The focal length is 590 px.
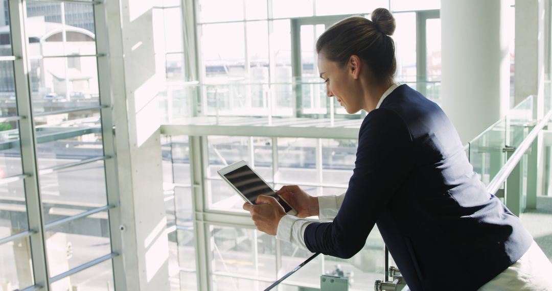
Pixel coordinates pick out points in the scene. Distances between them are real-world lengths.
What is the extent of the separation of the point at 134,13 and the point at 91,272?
5.62m

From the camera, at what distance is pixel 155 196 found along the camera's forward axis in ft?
43.7

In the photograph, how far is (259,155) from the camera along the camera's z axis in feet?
52.7

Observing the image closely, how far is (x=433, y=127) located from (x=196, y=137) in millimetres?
15031

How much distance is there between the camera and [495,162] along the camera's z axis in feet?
12.8

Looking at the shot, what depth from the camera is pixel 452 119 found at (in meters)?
7.22

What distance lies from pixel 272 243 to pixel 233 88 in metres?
4.45

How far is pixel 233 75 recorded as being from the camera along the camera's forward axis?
1645 centimetres

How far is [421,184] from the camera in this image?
156 cm

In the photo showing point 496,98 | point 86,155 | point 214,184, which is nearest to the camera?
point 496,98

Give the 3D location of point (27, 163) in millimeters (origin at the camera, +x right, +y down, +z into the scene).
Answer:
(-4522, 321, 10711)

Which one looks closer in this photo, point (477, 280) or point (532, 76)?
point (477, 280)

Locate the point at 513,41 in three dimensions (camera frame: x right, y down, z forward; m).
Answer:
(5.52, -2.43, 13.70)

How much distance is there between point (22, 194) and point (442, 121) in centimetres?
1056

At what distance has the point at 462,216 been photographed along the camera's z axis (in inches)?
62.3

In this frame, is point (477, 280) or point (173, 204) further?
point (173, 204)

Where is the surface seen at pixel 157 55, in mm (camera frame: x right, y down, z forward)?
(-2884, -2177, 14297)

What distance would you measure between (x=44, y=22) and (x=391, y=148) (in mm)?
10844

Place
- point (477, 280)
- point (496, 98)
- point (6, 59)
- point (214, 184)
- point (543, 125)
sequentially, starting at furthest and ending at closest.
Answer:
point (214, 184) → point (6, 59) → point (496, 98) → point (543, 125) → point (477, 280)

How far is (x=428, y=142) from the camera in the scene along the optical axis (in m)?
1.56

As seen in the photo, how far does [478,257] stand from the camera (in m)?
1.58

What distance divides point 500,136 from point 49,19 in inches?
373

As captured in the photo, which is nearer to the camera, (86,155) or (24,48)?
(24,48)
